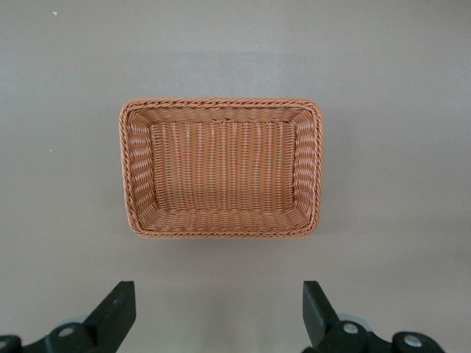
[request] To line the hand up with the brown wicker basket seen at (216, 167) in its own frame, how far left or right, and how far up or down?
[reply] left 3.0 cm and up 5.2 cm
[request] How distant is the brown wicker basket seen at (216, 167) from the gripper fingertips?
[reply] 39.1 cm
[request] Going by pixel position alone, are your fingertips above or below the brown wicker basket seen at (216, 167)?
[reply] below
